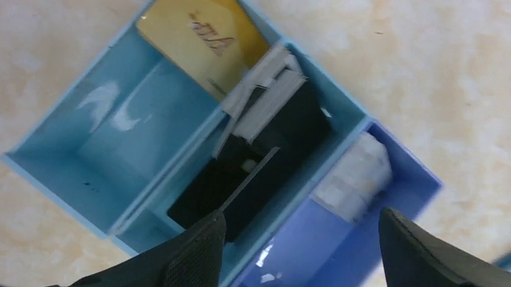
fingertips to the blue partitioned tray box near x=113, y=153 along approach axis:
103mm
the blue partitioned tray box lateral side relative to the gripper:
Left
